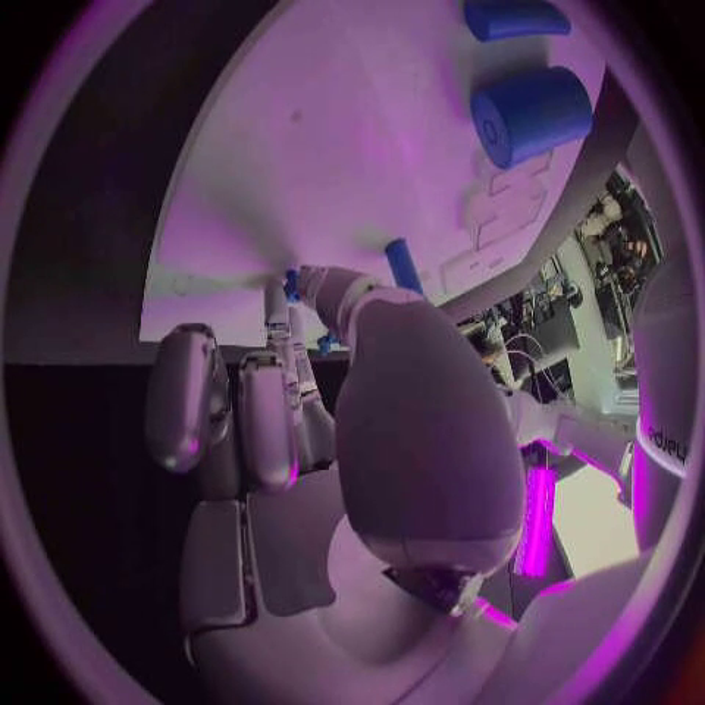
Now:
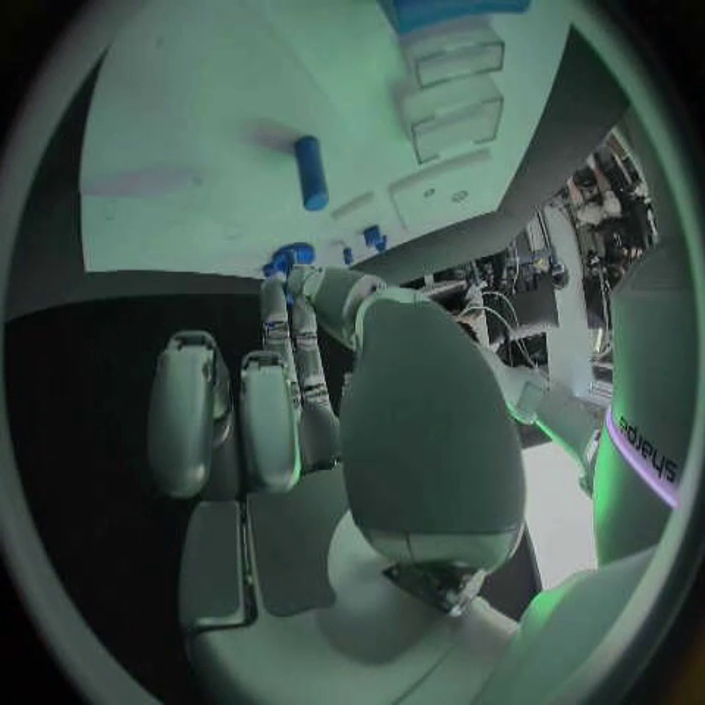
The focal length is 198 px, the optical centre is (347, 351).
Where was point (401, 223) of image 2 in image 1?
[444, 291]
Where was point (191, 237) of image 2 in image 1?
[260, 315]
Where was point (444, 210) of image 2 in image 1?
[481, 275]
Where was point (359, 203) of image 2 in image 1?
hidden
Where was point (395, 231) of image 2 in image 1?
[438, 297]
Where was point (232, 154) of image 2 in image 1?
[328, 247]
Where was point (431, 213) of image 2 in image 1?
[470, 279]
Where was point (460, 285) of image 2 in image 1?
[479, 326]
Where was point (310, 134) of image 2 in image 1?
[398, 233]
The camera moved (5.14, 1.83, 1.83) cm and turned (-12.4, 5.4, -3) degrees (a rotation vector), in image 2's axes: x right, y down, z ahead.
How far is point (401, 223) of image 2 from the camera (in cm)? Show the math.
Same point in image 1: (444, 291)
Lens distortion: too large to triangulate
Depth by eye ≈ 24.6 cm
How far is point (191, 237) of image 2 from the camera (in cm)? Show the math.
Same point in image 1: (260, 315)
Lens distortion: too large to triangulate
Depth by eye ≈ 14.4 cm
